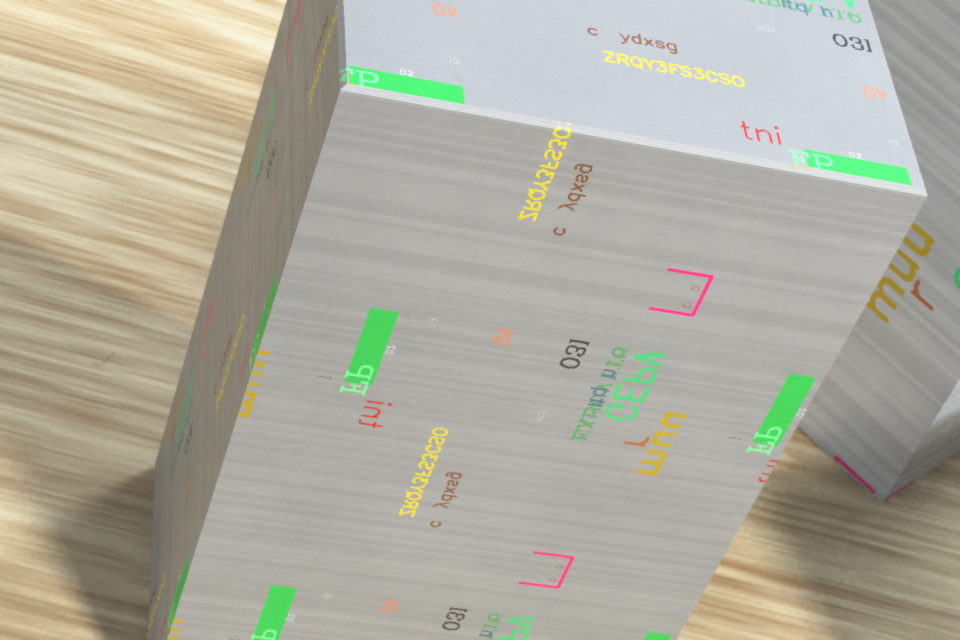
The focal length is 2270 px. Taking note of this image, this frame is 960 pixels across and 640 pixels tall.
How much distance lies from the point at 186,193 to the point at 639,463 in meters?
0.181

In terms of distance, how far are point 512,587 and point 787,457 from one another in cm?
13.6

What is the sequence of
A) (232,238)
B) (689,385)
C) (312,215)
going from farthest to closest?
1. (232,238)
2. (689,385)
3. (312,215)

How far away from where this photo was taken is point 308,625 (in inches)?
15.94

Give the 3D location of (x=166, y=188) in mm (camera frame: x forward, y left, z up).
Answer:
(524, 72, 30)

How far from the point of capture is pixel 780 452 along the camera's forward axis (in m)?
0.380

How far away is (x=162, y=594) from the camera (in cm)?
42.1

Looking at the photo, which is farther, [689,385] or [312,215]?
[689,385]

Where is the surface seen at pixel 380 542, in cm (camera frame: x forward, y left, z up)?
(39.0, 1.7, -3.8)

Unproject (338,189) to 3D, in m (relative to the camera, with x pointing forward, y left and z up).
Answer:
(0.332, 0.021, 0.019)

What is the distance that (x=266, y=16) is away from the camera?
0.580 meters

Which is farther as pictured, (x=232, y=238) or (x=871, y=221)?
(x=232, y=238)

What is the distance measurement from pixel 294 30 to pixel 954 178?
165 millimetres

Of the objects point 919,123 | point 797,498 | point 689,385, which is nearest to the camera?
point 689,385

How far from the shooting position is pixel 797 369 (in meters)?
0.366

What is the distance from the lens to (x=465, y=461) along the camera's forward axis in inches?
14.82

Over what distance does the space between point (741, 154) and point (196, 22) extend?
0.265 m

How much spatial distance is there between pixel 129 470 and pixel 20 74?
122 mm

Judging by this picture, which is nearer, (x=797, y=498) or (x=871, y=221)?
(x=871, y=221)

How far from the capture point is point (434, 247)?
34.1 centimetres

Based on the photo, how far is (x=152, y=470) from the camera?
463 mm

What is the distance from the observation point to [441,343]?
356 millimetres

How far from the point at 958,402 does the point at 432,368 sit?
18.2 cm
